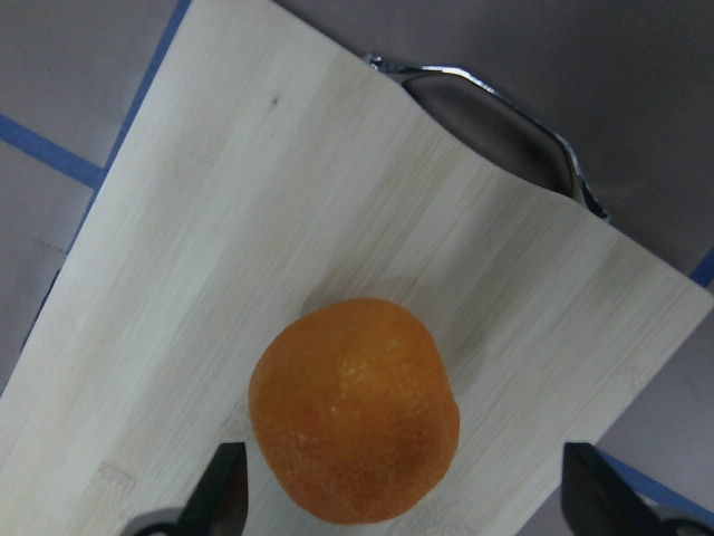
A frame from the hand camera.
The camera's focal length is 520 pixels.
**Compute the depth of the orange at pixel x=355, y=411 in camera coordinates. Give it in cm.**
15.7 cm

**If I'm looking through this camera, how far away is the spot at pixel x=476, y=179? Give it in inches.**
8.1 in

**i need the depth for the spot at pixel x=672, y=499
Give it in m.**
0.261 m

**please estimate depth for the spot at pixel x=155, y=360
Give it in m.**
0.226 m

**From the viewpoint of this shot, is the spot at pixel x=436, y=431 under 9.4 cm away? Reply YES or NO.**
NO

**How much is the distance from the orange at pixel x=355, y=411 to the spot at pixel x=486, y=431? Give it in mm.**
103 mm

